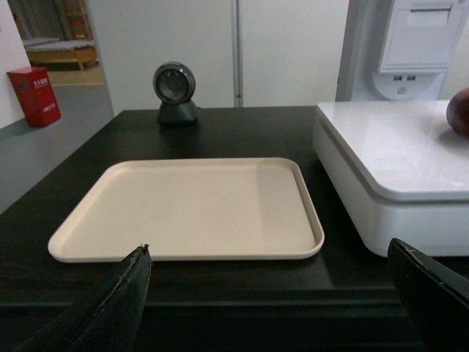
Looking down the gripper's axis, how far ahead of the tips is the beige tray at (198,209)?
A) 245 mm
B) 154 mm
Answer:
A
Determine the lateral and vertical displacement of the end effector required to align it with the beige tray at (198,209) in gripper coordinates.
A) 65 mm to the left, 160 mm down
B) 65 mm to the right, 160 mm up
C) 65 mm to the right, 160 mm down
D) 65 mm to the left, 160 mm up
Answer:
A
